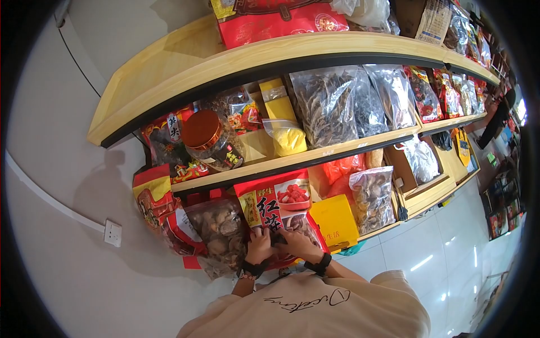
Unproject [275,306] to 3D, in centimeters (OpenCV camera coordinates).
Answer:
(1.4, 25.6, 23.4)

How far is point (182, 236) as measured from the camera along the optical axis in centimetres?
54.8

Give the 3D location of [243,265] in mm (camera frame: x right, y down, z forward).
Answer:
(-68, 272, 408)

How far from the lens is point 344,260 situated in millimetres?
1146

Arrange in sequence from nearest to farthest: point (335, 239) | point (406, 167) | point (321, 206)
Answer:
1. point (335, 239)
2. point (321, 206)
3. point (406, 167)

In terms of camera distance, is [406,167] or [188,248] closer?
[188,248]

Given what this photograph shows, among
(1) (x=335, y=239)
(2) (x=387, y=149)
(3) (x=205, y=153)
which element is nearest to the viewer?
(3) (x=205, y=153)

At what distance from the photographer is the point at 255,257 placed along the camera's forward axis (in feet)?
1.395

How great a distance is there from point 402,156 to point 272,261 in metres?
0.824

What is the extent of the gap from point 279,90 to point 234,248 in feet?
1.916

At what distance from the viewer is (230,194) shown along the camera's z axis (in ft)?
2.355

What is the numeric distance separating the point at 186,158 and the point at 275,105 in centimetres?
38.1

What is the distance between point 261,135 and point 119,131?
499mm

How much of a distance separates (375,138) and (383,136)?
40 millimetres

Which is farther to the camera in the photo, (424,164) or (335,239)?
(424,164)

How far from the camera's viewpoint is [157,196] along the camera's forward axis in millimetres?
487

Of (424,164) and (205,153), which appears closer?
(205,153)

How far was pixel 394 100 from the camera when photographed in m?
0.494

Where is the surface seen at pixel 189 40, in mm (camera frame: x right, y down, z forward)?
(-251, -400, 401)

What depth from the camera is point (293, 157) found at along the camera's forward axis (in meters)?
0.568

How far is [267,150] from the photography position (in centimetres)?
63.2

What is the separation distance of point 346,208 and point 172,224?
0.654 metres

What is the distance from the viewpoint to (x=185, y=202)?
0.825 metres
